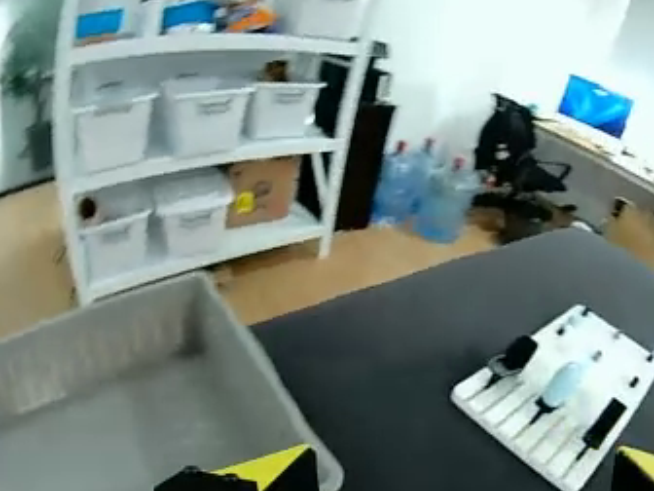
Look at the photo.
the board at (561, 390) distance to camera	0.31 m
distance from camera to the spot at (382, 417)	0.35 m
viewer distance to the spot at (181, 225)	1.54 m
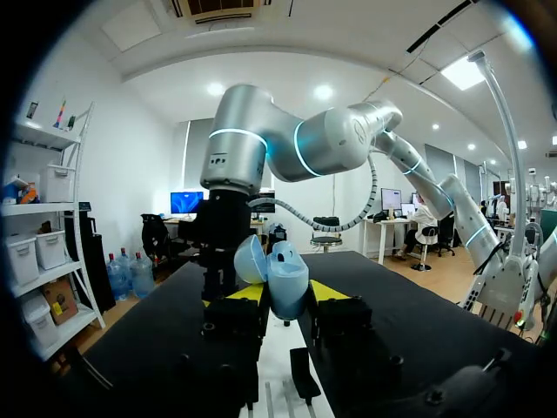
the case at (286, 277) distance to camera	0.10 m
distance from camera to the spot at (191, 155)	2.73 m
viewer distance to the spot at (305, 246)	2.86 m
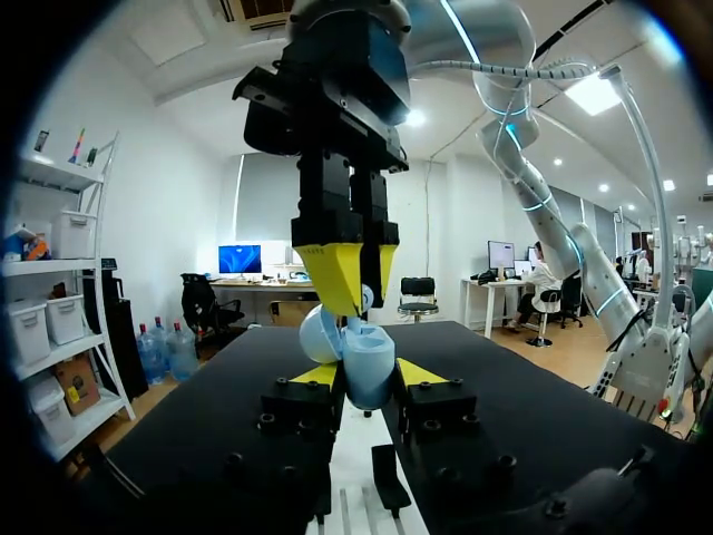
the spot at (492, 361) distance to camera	0.41 m
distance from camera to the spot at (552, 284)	1.91 m
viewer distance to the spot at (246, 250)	2.58 m
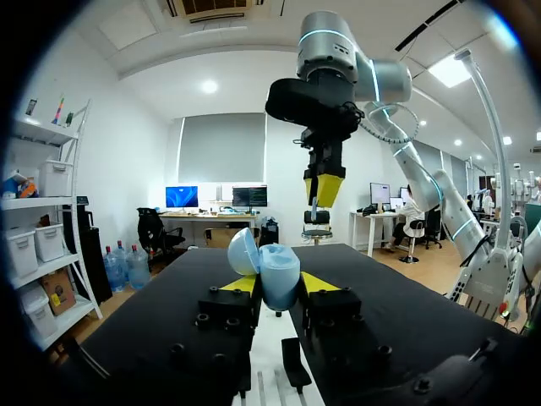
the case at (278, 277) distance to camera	0.10 m
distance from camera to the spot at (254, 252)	0.11 m
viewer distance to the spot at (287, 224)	2.87 m
